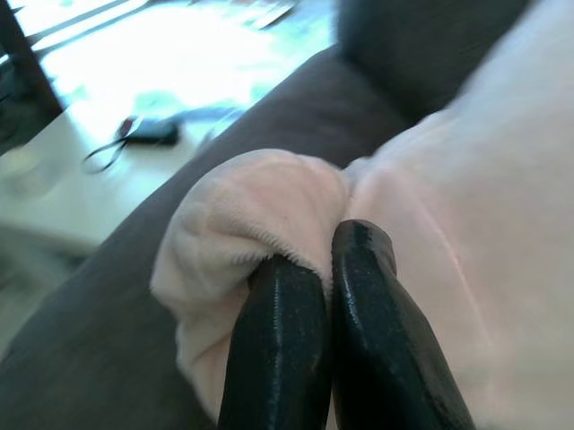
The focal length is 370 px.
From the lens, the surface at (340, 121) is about 45.9 centimetres away.
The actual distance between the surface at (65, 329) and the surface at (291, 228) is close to 24.9 centimetres.
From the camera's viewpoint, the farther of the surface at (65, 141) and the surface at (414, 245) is the surface at (65, 141).
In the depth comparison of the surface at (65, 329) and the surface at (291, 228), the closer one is the surface at (291, 228).
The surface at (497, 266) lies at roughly 9.7 centimetres from the camera.
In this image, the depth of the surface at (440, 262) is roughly 9.8 centimetres.
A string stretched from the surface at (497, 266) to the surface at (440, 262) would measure 1.5 centimetres.
